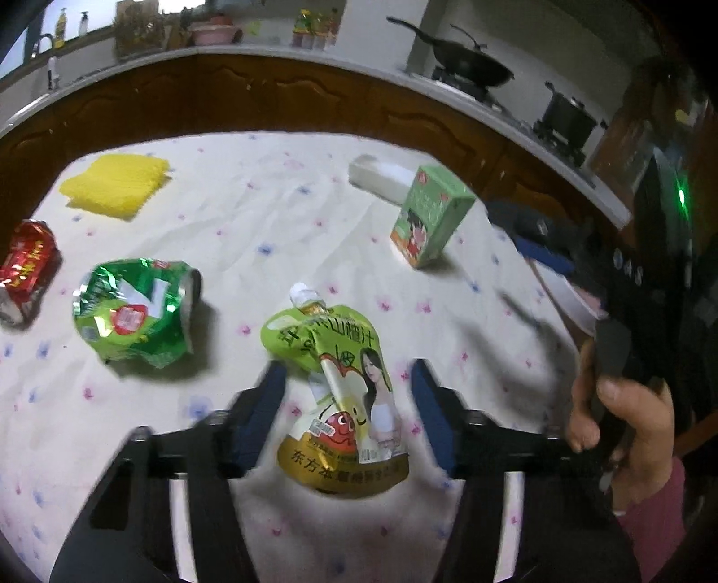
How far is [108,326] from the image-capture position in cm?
11.4

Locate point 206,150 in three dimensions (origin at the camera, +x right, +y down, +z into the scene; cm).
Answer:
(-18.8, -19.5, 30.4)

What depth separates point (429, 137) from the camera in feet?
2.35

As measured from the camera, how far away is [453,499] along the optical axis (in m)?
0.13

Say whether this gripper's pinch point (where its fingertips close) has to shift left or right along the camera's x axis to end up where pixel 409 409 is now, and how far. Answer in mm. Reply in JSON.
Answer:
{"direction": "right", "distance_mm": 42}

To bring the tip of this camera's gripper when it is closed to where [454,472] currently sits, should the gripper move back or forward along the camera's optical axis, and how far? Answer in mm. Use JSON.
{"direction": "back", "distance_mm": 68}

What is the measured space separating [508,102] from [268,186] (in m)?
1.26

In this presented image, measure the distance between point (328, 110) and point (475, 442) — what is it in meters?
0.99

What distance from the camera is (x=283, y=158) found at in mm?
322

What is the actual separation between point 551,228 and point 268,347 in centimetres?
16.4

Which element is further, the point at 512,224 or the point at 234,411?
the point at 512,224

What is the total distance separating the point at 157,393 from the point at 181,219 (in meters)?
0.16

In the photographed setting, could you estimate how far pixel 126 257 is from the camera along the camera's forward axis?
0.18m

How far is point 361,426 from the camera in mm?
126

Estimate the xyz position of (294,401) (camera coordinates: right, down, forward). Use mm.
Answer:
(-30, 63, 154)

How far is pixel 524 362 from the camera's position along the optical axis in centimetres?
21.2

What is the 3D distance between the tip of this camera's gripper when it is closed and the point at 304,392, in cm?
4.4

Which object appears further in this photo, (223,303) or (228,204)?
(228,204)

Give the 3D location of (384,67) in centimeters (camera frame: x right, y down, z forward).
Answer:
(13.3, -77.2, 70.1)

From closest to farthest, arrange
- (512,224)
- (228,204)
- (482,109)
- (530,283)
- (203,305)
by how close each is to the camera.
(512,224)
(203,305)
(228,204)
(530,283)
(482,109)

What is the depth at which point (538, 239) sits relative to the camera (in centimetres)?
12.1

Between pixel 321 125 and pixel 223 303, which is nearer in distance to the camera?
pixel 223 303

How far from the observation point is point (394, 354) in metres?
0.19

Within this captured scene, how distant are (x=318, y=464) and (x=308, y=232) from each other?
0.631 feet

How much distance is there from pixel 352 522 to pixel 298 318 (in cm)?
12.3

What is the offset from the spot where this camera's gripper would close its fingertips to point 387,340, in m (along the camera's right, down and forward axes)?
(0.030, -0.003, 0.066)

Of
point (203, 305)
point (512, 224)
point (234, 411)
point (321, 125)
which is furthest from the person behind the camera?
point (321, 125)
